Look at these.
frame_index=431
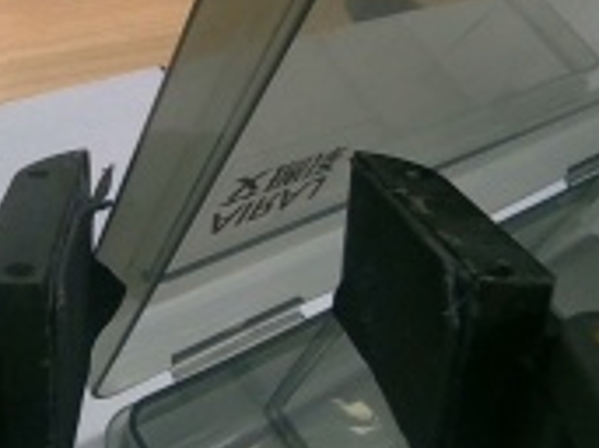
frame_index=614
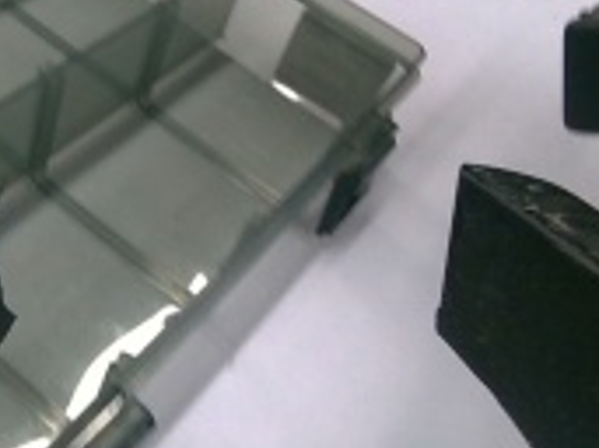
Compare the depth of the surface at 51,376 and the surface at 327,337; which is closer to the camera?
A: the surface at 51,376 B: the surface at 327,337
A: the surface at 51,376
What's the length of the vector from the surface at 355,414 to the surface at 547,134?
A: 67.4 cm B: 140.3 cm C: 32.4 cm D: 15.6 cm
D: 15.6 cm
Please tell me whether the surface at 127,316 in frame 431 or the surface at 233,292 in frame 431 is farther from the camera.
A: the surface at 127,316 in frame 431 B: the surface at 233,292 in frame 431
B: the surface at 233,292 in frame 431
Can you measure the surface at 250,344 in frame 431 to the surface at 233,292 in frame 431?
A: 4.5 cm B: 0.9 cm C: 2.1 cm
C: 2.1 cm
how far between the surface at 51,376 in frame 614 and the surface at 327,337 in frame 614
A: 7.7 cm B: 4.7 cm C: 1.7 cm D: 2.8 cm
A: 7.7 cm
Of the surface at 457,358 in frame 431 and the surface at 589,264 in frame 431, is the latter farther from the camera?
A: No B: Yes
B: Yes
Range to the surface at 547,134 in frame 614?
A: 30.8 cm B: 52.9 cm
A: 30.8 cm
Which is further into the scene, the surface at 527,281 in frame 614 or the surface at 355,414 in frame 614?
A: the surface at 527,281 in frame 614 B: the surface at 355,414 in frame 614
B: the surface at 355,414 in frame 614
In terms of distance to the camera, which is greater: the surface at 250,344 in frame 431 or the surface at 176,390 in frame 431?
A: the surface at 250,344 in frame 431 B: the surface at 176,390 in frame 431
A: the surface at 250,344 in frame 431
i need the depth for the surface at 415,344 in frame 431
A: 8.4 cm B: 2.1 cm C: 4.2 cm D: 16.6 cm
A: 8.4 cm
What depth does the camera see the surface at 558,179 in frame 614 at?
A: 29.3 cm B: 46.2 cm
A: 29.3 cm
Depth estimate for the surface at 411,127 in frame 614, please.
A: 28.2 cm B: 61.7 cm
A: 28.2 cm
